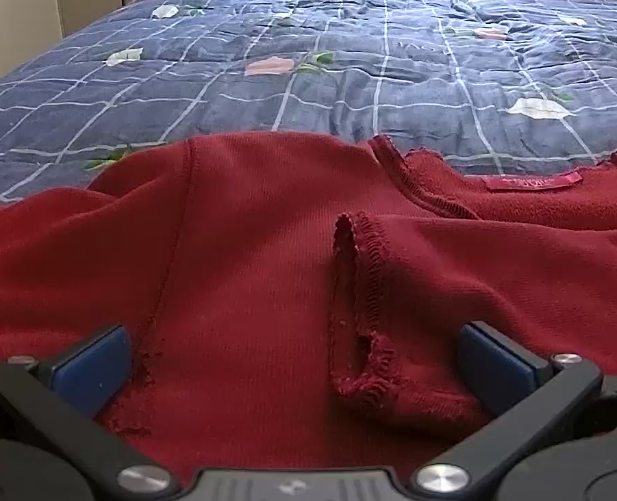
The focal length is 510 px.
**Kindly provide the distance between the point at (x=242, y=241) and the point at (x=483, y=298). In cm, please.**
8.7 centimetres

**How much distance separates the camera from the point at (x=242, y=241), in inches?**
7.3 inches

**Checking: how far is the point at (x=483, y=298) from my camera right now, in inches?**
6.1 inches

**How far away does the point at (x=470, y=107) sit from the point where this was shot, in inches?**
13.4 inches

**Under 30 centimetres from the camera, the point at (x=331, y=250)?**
yes

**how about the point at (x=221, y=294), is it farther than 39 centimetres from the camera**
no

